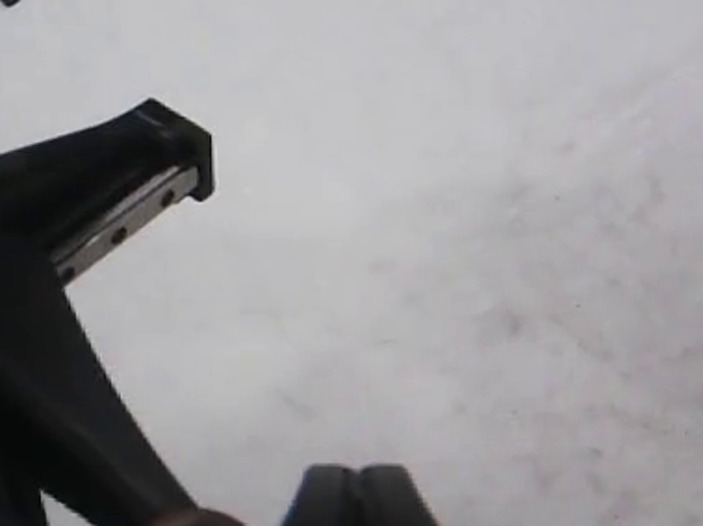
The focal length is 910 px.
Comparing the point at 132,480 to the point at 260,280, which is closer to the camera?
the point at 132,480

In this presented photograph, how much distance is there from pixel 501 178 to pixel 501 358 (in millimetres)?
87

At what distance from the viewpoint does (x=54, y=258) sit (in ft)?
0.634

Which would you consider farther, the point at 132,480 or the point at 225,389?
the point at 225,389

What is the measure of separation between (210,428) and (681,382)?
21.2 centimetres

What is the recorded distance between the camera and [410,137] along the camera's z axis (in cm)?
45.1

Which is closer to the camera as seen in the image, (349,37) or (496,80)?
(496,80)

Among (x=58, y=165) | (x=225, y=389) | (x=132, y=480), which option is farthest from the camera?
(x=225, y=389)

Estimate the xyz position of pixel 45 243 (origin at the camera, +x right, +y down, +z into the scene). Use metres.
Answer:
(-0.064, -0.004, 0.191)

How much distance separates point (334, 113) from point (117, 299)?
151 millimetres

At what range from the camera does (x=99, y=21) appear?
0.572m

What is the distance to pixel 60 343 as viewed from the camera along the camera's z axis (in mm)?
161

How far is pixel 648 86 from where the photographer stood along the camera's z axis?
41.2 centimetres

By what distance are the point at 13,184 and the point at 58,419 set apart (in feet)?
0.188

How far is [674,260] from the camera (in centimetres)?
37.7

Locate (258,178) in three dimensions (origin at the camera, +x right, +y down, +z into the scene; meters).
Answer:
(-0.049, -0.044, 0.477)

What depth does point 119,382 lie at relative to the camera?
46.1 centimetres

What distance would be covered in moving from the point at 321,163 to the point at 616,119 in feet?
0.479

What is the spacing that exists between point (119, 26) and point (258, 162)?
0.506ft

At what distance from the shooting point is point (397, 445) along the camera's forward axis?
1.282 ft

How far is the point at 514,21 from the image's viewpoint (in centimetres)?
45.4

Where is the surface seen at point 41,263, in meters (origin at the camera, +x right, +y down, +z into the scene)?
(-0.057, 0.000, 0.168)

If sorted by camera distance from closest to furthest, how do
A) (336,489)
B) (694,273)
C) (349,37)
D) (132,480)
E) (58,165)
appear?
(336,489), (132,480), (58,165), (694,273), (349,37)
